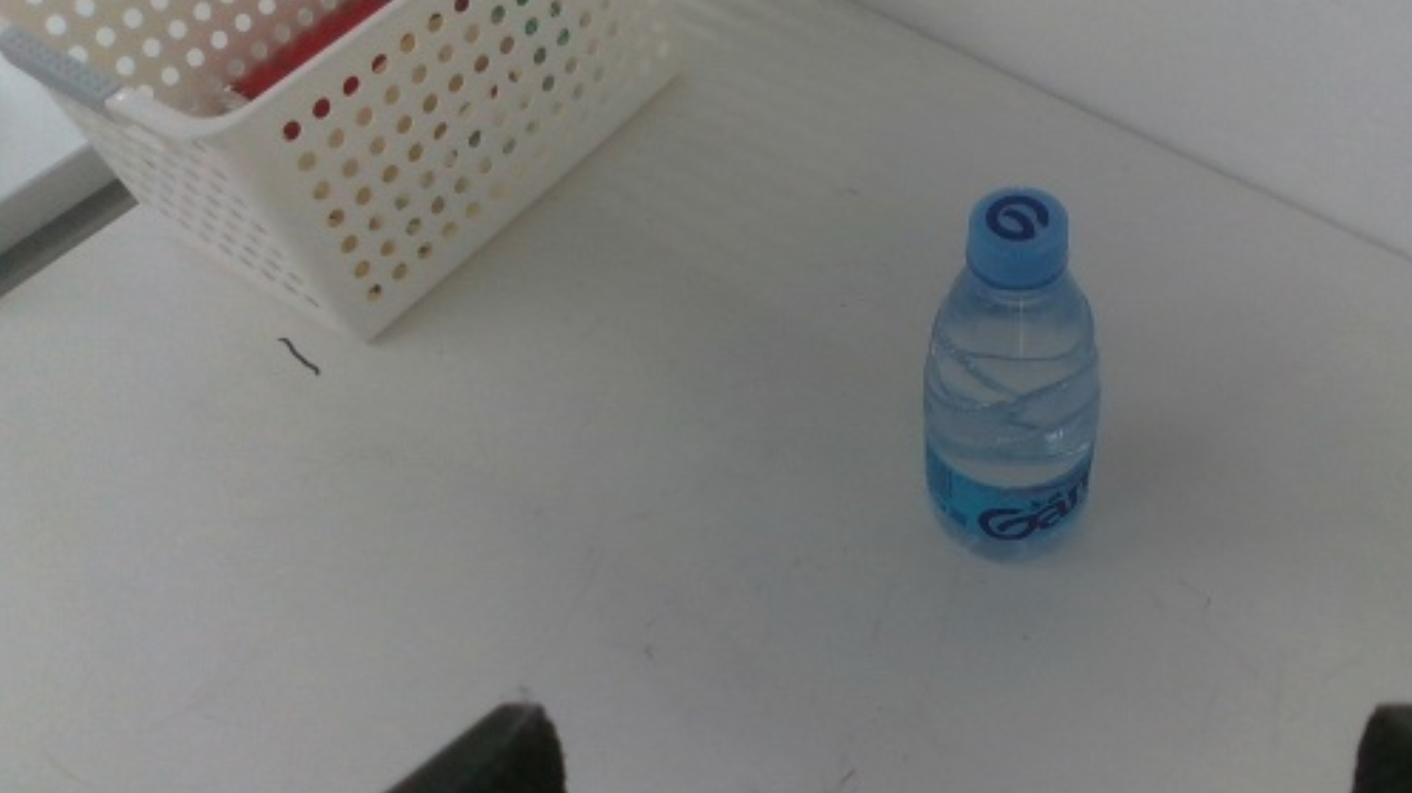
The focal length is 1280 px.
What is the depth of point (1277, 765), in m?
0.463
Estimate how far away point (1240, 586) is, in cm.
50.6
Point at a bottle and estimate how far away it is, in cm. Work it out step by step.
Pixel: (1009, 365)
Opposite edges: (924, 373), (1098, 373)
Size in pixels = 1098 - 924 = 174 px
Real size ≈ 6.0 cm
Depth = focal length * real size / size in pixels = 1280 * 6.0 / 174 = 44.1 cm
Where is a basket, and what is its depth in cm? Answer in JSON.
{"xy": [348, 180], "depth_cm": 53.9}
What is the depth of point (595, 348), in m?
0.591
